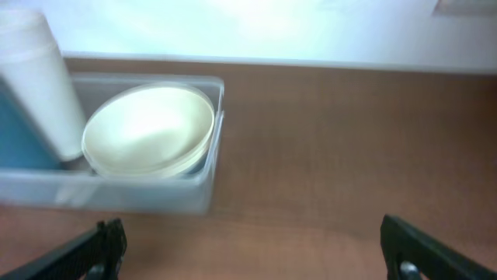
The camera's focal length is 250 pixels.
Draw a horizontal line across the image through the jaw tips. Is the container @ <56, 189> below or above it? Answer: above
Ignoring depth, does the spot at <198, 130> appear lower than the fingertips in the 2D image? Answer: no
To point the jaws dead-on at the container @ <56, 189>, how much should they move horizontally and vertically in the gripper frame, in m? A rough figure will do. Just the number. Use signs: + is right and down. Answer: (-0.23, 0.11)
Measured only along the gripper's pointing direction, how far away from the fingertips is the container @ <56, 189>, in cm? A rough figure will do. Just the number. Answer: 18
